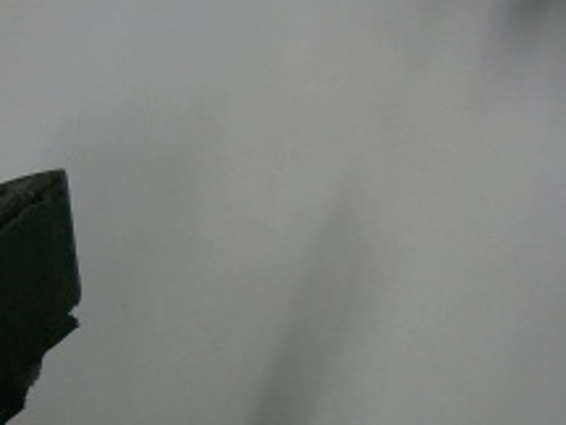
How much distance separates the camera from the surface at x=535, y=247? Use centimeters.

Around 23.0cm

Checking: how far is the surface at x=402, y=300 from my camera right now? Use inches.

Around 8.6in

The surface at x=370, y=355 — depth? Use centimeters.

Around 21.1cm

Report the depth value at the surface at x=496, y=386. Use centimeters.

Around 20.9cm

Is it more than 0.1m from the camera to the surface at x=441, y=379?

Yes

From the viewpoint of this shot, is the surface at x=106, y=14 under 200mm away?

No

